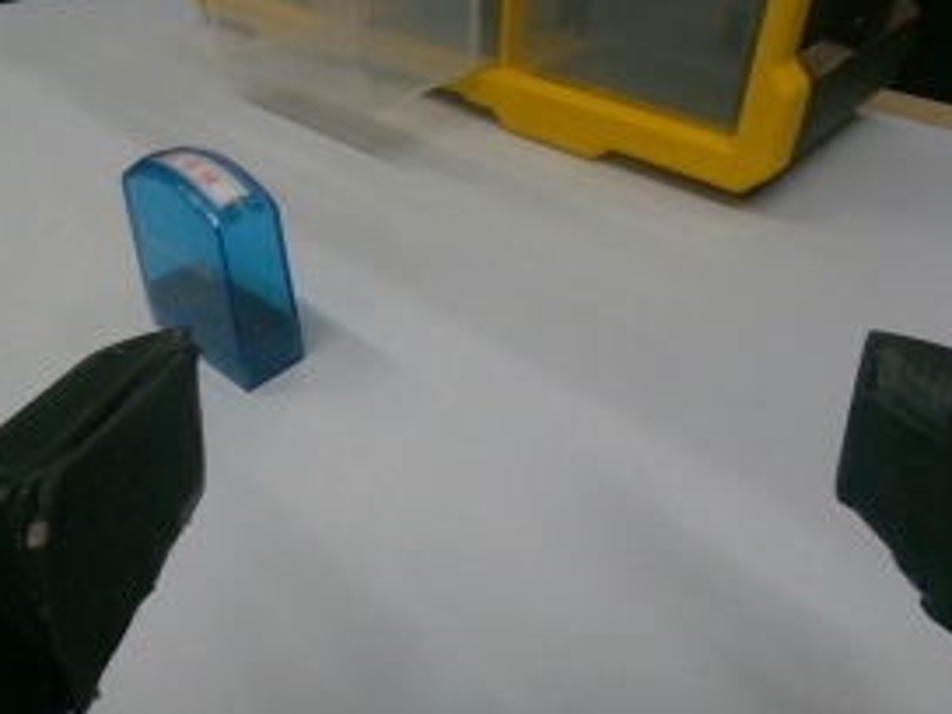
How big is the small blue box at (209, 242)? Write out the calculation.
Real size ≈ 6.6 cm
Edges: (189, 149), (241, 385)
Apparent size = √((241 − 189)² + (385 − 149)²) = 242 px
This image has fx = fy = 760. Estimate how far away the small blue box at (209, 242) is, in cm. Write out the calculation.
Depth = focal length × real size ÷ apparent size = 760 × 6.6 ÷ 242 = 20.7 cm
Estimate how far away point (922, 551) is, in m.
0.077
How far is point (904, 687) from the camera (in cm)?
14.8
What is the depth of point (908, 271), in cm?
26.4
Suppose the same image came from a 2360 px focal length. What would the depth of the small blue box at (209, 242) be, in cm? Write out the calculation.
Depth = focal length × real size ÷ apparent size = 2360 × 6.6 ÷ 242 = 64.4 cm
